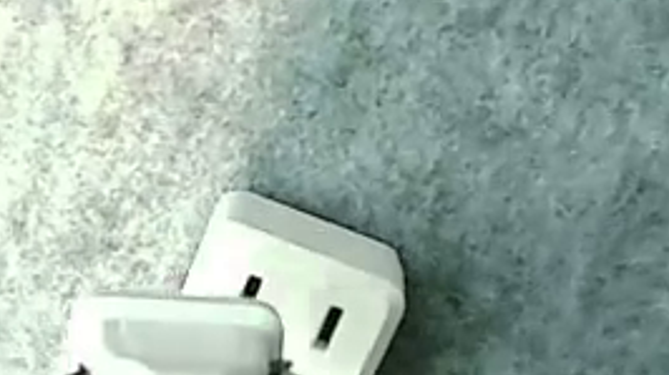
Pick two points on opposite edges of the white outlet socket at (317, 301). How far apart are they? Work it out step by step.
Actual size ≈ 2.9 cm
Opposite edges: (199, 244), (390, 336)
Apparent size = √((390 - 199)² + (336 - 244)²) = 212 px
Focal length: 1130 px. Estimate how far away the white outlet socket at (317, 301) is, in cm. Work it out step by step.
Depth = focal length · actual size / apparent size = 1130 · 2.9 / 212 = 15.5 cm
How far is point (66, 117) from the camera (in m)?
0.178
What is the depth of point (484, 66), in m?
0.166
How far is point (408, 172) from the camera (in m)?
0.171
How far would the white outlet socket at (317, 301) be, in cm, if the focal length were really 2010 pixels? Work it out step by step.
Depth = focal length · actual size / apparent size = 2010 · 2.9 / 212 = 27.5 cm
